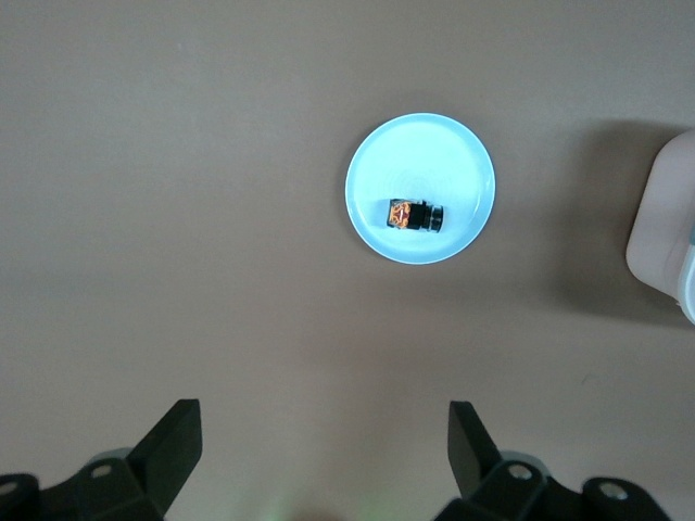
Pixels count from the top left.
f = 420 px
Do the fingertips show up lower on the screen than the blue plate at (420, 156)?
yes
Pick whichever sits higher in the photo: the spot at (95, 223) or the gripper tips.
the spot at (95, 223)
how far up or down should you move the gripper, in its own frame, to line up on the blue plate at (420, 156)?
up 165 millimeters
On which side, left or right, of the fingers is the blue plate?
right
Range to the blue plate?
523 millimeters
